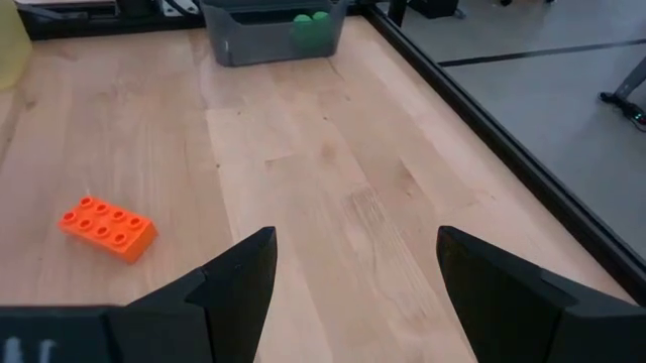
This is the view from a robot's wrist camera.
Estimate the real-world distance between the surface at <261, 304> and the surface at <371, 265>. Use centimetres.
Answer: 18.8 cm
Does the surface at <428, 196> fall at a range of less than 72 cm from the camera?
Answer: Yes
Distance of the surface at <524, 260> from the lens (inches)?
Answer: 3.1 in
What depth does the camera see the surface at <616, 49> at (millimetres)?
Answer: 2388 mm
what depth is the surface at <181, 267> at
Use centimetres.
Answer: 25.0 cm
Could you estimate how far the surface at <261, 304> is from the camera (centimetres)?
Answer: 8.9 cm
